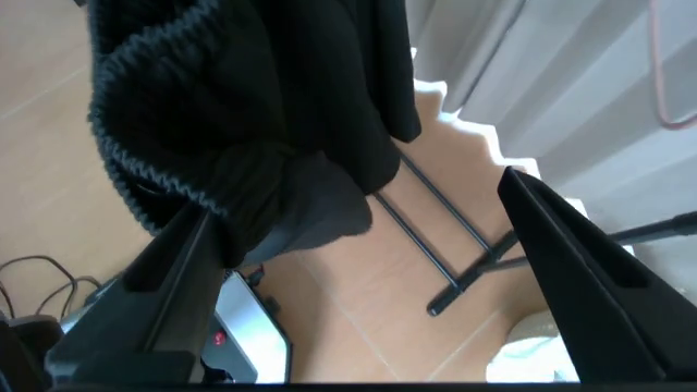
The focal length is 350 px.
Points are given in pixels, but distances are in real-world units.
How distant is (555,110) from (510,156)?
308 mm

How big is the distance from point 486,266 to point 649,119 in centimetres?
56.0

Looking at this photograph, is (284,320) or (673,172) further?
(284,320)

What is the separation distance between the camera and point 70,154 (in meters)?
1.178

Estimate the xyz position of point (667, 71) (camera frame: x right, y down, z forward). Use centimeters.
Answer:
(66.6, -26.2, 72.5)

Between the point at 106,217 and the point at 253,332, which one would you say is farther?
the point at 106,217

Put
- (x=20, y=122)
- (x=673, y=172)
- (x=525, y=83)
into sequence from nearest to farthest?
(x=673, y=172)
(x=525, y=83)
(x=20, y=122)

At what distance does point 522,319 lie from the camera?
1.116 meters

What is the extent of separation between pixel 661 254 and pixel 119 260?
1650mm

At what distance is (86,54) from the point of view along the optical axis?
4.214 feet

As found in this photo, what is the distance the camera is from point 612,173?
980 mm

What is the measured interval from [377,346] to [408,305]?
0.162 metres

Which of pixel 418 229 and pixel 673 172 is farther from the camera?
pixel 418 229

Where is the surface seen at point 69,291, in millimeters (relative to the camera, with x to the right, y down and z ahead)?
(-834, 282, 1061)

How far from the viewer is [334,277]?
116.6cm

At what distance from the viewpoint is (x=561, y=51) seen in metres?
0.874

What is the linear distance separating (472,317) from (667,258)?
58.7 cm

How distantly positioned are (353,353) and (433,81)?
1003 millimetres

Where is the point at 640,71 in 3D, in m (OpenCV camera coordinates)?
(0.650, -0.279, 0.770)

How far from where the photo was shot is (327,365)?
109.2 cm

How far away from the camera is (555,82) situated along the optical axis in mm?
920

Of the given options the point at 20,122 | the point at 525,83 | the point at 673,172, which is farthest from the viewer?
the point at 20,122

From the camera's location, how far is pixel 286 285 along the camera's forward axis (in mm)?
1158
